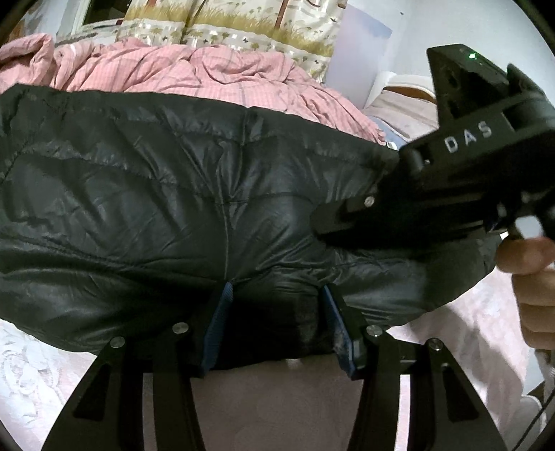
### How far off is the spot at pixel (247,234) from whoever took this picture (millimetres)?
Approximately 118 millimetres.

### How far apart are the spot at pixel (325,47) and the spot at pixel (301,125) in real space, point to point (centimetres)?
Approximately 128.9 centimetres.

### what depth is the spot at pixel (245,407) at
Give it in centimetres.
Approximately 7.6 centimetres.

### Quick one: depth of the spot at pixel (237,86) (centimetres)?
Approximately 48.6 centimetres.

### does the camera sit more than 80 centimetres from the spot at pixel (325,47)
Yes.

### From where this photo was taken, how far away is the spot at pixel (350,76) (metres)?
Approximately 1.159 metres.

